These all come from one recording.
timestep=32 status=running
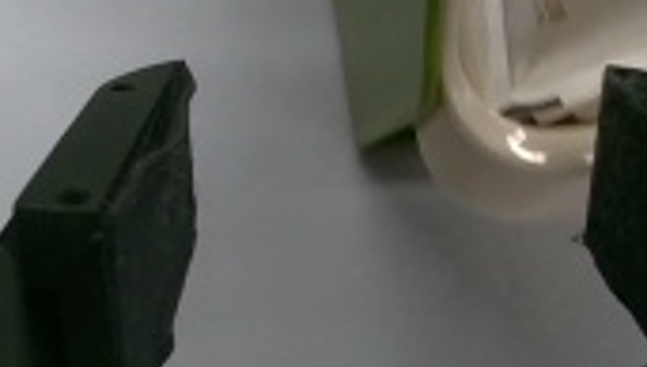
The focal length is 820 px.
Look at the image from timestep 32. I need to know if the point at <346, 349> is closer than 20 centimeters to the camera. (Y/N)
Y
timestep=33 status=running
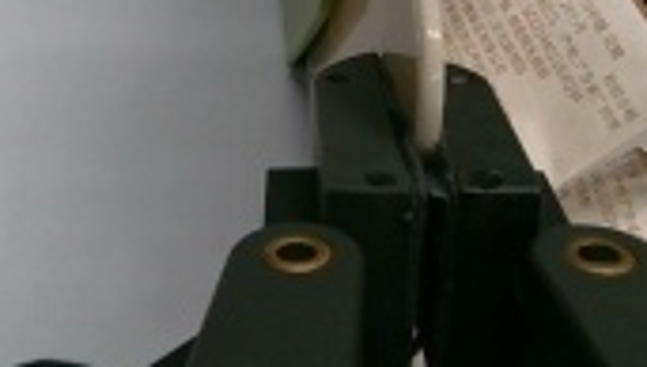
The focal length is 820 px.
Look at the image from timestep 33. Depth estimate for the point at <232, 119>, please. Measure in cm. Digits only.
20.3
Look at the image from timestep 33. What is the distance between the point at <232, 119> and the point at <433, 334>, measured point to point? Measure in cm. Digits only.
12.4
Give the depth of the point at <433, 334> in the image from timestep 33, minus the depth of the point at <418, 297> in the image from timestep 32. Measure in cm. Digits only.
-7.9
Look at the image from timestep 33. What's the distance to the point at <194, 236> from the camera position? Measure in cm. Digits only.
18.9
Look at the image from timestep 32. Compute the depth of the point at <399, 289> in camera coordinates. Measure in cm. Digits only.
16.8
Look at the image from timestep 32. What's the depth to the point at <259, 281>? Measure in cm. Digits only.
16.7
